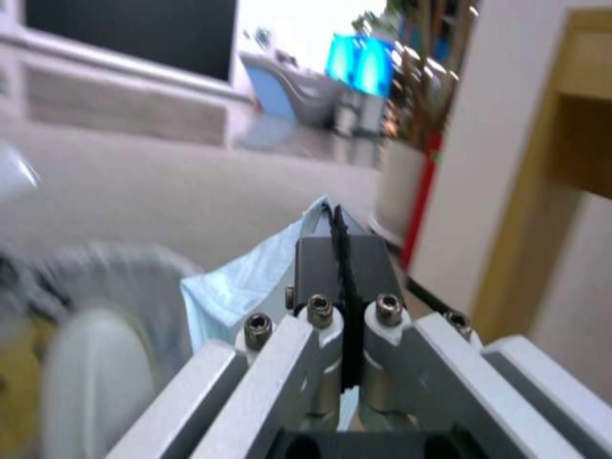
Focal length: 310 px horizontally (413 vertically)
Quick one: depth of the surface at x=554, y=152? About 0.6 m from the camera.
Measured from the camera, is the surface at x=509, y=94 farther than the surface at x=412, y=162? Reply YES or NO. NO
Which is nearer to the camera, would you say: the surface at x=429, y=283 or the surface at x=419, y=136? The surface at x=429, y=283 is nearer the lens.
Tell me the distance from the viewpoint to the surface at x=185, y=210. Somewhere near 1.6 m.
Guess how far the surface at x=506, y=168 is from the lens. 1.1 m or so.
